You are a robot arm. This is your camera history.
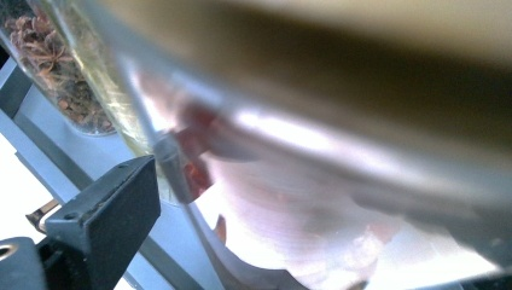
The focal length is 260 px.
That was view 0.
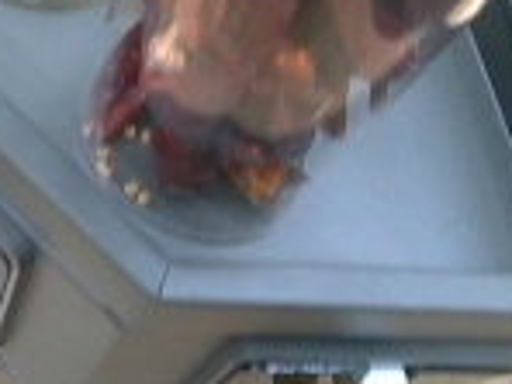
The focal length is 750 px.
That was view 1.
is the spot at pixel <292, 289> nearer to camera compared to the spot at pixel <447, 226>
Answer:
Yes.
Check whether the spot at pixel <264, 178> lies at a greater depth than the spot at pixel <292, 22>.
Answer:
Yes.
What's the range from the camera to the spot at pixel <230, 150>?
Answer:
158 millimetres.
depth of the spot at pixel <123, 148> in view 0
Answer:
195 millimetres.
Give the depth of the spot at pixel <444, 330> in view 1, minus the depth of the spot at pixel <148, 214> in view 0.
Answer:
117 millimetres.
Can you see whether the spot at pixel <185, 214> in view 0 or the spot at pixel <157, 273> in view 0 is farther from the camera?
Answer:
The spot at pixel <185, 214> in view 0.
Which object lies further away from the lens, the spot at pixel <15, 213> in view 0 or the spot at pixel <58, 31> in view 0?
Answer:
The spot at pixel <15, 213> in view 0.
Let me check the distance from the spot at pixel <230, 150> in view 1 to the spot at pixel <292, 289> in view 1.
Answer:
32 millimetres.
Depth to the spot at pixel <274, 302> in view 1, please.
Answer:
162 millimetres.
